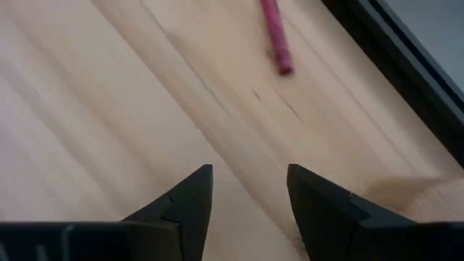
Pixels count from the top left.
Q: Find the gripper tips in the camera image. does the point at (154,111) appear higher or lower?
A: higher
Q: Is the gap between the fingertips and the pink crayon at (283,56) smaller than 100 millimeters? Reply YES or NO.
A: YES
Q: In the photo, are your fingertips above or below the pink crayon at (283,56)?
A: below
